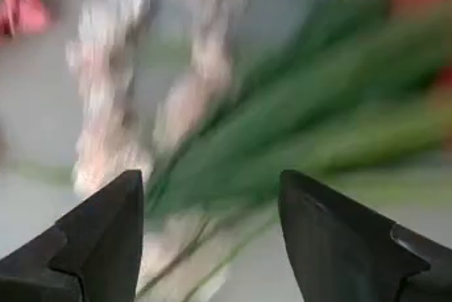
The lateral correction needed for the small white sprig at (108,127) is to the left.
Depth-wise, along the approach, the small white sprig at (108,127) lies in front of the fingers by 81 mm.
